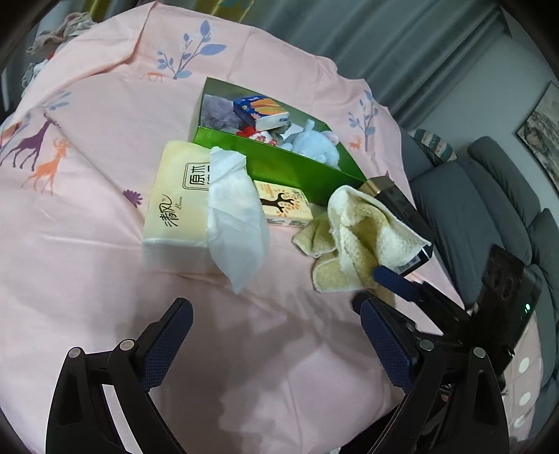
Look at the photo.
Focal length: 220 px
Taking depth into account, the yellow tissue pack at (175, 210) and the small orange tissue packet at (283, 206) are 137 mm apart.
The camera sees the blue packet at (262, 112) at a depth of 247 mm.
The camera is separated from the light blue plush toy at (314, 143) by 293 mm.
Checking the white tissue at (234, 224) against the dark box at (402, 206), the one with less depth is the white tissue.
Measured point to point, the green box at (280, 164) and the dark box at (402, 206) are 194 mm apart.
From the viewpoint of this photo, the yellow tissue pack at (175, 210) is 139 mm away.
